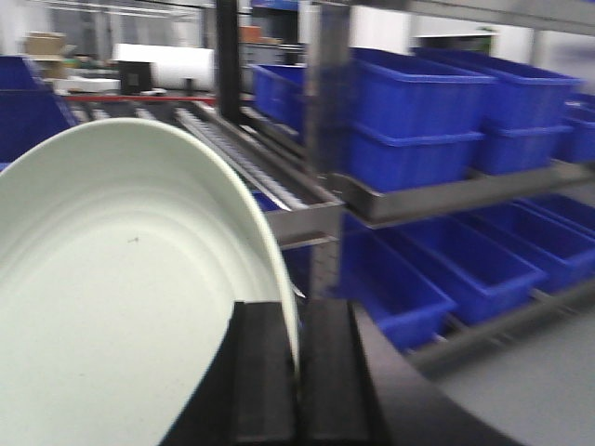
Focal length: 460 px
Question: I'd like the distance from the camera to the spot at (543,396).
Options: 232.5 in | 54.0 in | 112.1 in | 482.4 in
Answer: 54.0 in

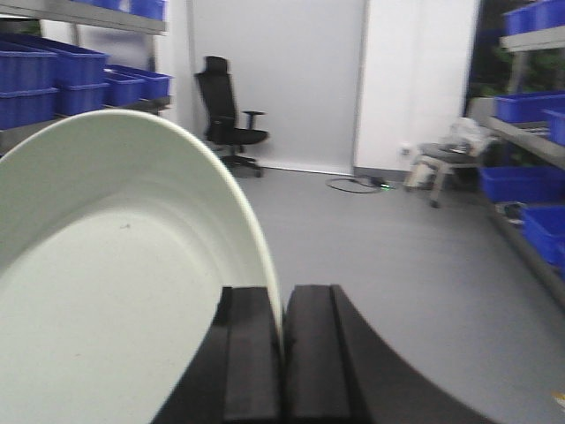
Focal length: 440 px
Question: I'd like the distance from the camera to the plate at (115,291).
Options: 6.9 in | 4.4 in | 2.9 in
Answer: 6.9 in

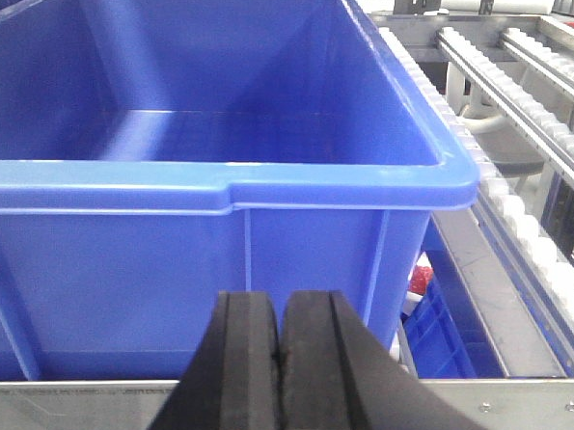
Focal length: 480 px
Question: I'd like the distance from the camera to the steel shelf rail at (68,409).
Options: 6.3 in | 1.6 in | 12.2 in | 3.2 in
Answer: 12.2 in

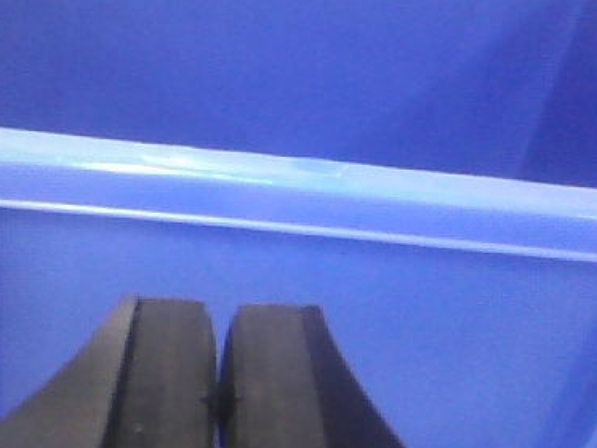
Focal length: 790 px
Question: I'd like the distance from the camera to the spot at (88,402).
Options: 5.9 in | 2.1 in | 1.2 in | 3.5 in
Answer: 3.5 in

